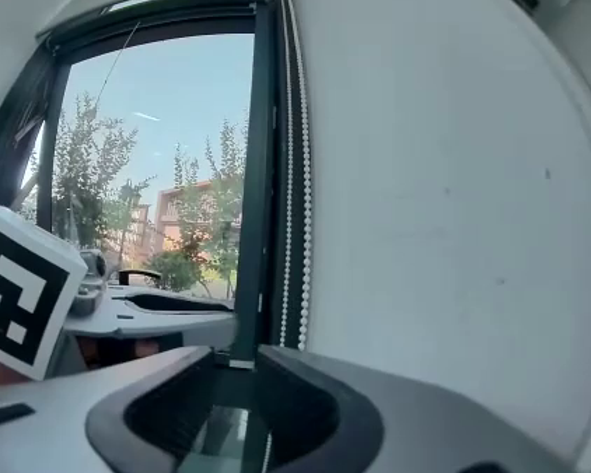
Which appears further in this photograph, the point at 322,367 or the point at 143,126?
the point at 143,126

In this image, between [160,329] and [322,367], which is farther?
[160,329]

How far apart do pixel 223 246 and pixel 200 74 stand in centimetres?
46.3

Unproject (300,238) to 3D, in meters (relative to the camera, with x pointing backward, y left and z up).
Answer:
(-0.246, -0.006, -0.002)

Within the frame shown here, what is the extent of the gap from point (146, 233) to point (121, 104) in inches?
15.09

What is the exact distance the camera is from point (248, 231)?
27.1 cm

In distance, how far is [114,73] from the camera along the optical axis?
14.92 inches

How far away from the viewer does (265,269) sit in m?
0.272

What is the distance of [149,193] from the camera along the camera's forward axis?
0.431 m

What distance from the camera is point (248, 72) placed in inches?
18.07

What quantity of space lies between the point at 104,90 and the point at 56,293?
0.711 meters

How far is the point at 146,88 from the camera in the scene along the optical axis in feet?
1.340

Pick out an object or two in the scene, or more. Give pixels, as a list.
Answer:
- chain (307, 196)

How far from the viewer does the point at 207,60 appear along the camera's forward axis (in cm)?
43.9

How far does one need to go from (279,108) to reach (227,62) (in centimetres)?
34.3

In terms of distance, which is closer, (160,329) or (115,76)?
(160,329)

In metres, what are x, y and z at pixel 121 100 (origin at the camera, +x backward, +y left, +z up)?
(-0.394, 0.455, 0.396)

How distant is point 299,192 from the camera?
255mm
